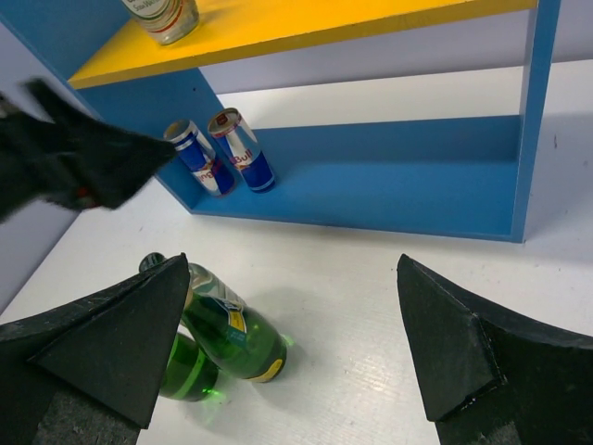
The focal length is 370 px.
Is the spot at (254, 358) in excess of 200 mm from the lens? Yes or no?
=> yes
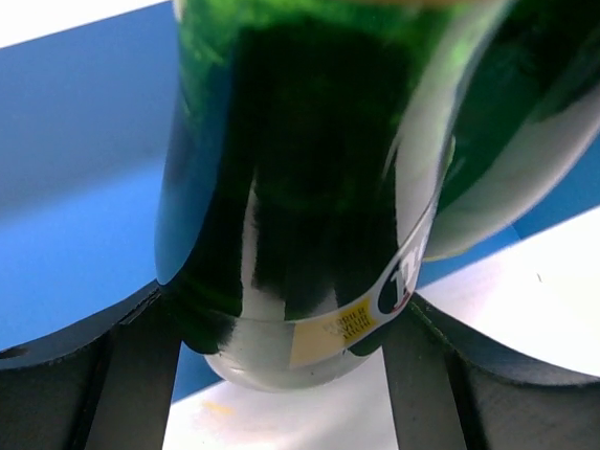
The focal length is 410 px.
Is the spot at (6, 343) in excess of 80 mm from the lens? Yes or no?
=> yes
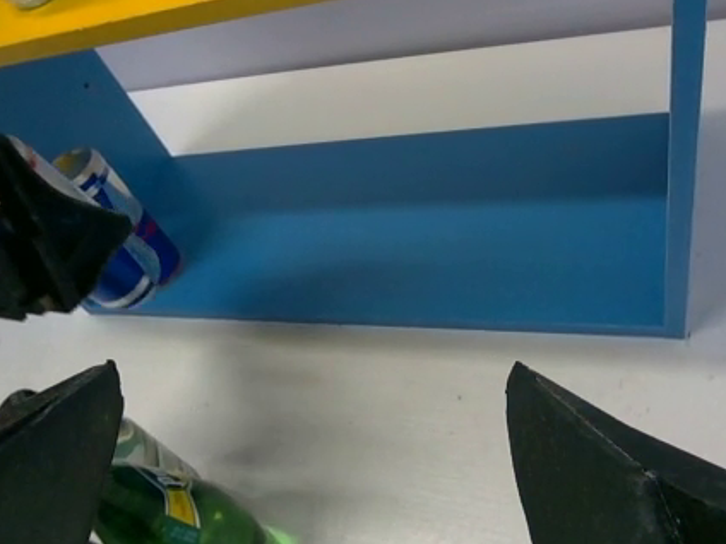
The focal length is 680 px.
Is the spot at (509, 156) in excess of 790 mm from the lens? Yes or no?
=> no
